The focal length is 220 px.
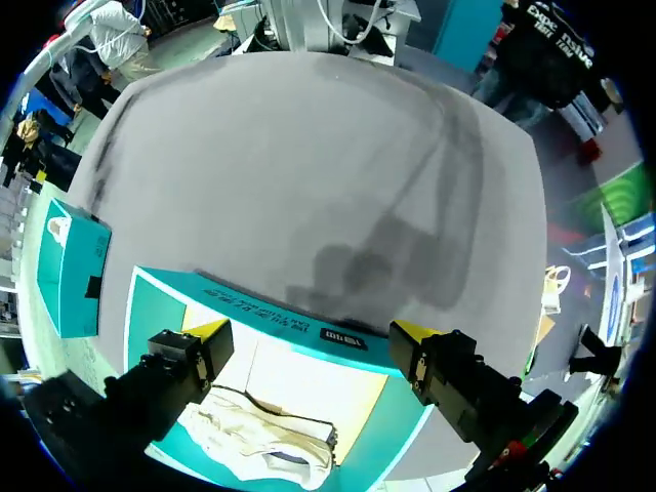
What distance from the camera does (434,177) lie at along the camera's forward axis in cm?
34.9

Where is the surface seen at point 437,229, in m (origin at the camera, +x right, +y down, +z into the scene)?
(0.198, -0.028, 0.333)

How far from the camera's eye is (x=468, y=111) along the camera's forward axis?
1.244ft

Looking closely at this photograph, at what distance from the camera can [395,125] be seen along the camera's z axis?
0.37m

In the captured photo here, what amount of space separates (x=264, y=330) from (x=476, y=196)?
0.43 meters

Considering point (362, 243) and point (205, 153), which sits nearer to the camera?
point (362, 243)

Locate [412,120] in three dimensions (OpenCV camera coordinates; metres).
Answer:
(0.193, -0.263, 0.373)

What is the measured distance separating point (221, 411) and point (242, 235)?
0.951 ft

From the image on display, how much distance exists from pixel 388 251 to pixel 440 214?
4.74 inches

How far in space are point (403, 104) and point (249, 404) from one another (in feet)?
2.13

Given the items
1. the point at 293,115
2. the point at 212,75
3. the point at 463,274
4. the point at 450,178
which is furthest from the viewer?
the point at 212,75

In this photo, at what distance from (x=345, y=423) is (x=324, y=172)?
434 millimetres

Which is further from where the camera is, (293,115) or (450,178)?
(293,115)

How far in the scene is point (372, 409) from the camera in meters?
0.28

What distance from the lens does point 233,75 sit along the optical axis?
0.42 m

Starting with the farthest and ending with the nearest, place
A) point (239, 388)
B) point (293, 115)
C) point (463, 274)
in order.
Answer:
point (293, 115)
point (463, 274)
point (239, 388)

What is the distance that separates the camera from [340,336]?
0.24 m

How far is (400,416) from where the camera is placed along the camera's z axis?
191mm

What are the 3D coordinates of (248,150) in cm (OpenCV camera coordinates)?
(-13.8, -18.2, 37.0)

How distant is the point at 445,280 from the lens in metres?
0.32

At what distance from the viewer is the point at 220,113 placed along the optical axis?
39.4 centimetres

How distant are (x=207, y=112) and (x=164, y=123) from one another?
0.500 feet

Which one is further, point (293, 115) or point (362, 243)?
point (293, 115)
